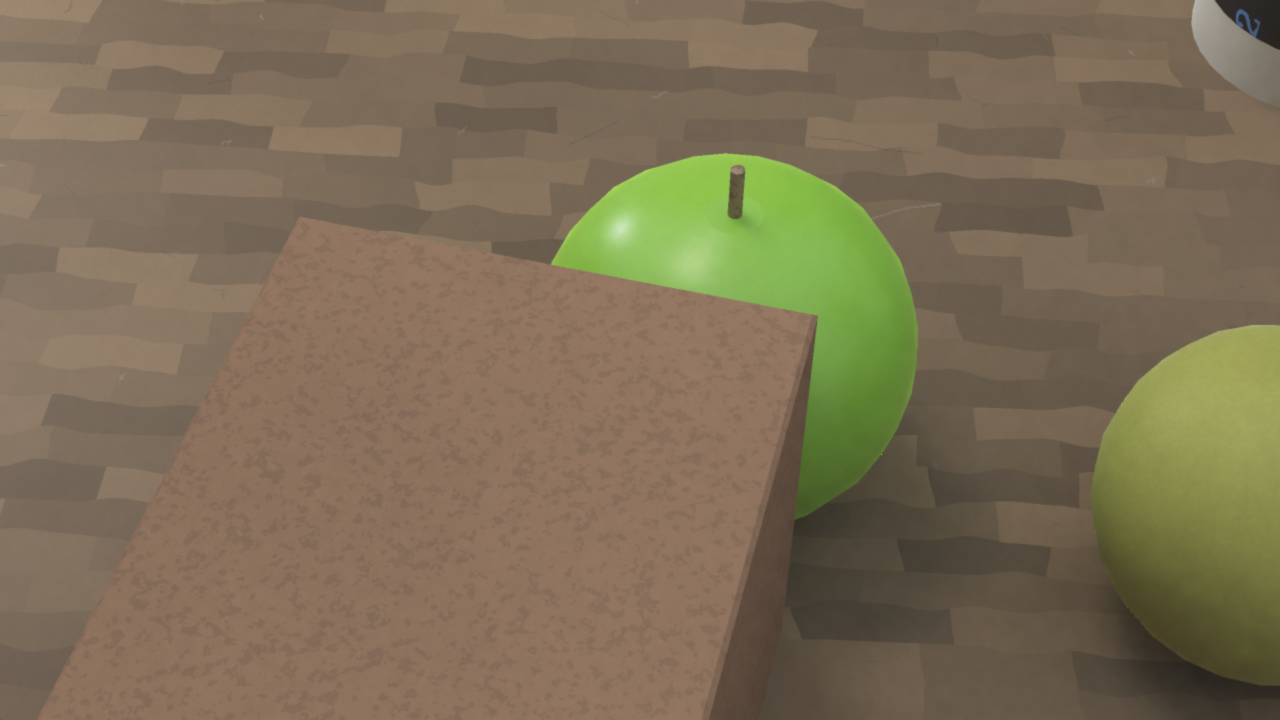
Along the camera's viewing axis, point (897, 330) is 374 millimeters out.
Out of point (415, 491) and point (13, 267), the one further from the camera is point (13, 267).
Between point (897, 330) and point (126, 25), the distance is 218 millimeters.
